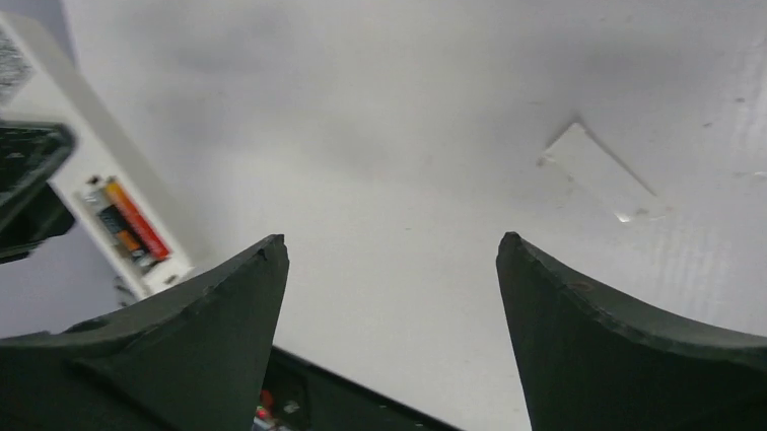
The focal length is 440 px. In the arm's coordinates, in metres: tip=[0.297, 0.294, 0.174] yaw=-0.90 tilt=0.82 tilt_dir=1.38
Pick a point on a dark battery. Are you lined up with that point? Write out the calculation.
Dark battery: at (130, 243)
Where the gripper would land if lowered vertically: (531, 158)
Gap right in the image ≈ -0.123 m
Gap up in the image ≈ -0.021 m
Image right, in the arm's axes = (cos(yaw), sin(yaw)) = (cos(-0.90), sin(-0.90)) = (0.622, -0.783)
Image up, in the arm's axes = (-sin(yaw), cos(yaw)) = (0.783, 0.622)
Move = gap right × image right + gap up × image up = -0.123 × (0.622, -0.783) + (-0.021) × (0.783, 0.622) = (-0.093, 0.083) m
New position = tip + move = (0.297, 0.294) + (-0.093, 0.083) = (0.204, 0.377) m
Length of the move = √((-0.093)² + 0.083²) = 0.125 m
Lined up (within 0.02 m)? 0.125 ≥ 0.02, so no
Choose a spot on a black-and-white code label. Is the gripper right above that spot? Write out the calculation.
Black-and-white code label: at (1, 68)
Where the gripper would land if lowered vertically: (531, 158)
Gap right in the image ≈ -0.183 m
Gap up in the image ≈ 0.056 m
Image right, in the arm's axes = (cos(yaw), sin(yaw)) = (cos(-0.90), sin(-0.90)) = (0.622, -0.783)
Image up, in the arm's axes = (-sin(yaw), cos(yaw)) = (0.783, 0.622)
Move = gap right × image right + gap up × image up = -0.183 × (0.622, -0.783) + 0.056 × (0.783, 0.622) = (-0.070, 0.178) m
New position = tip + move = (0.297, 0.294) + (-0.070, 0.178) = (0.227, 0.472) m
Length of the move = √((-0.070)² + 0.178²) = 0.191 m
Lined up (within 0.02 m)? 0.191 ≥ 0.02, so no
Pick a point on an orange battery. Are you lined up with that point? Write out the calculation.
Orange battery: at (115, 192)
Where the gripper would land if lowered vertically: (531, 158)
Gap right in the image ≈ -0.130 m
Gap up in the image ≈ 0.001 m
Image right, in the arm's axes = (cos(yaw), sin(yaw)) = (cos(-0.90), sin(-0.90)) = (0.622, -0.783)
Image up, in the arm's axes = (-sin(yaw), cos(yaw)) = (0.783, 0.622)
Move = gap right × image right + gap up × image up = -0.130 × (0.622, -0.783) + 0.001 × (0.783, 0.622) = (-0.080, 0.102) m
New position = tip + move = (0.297, 0.294) + (-0.080, 0.102) = (0.217, 0.396) m
Length of the move = √((-0.080)² + 0.102²) = 0.130 m
Lined up (within 0.02 m)? 0.130 ≥ 0.02, so no
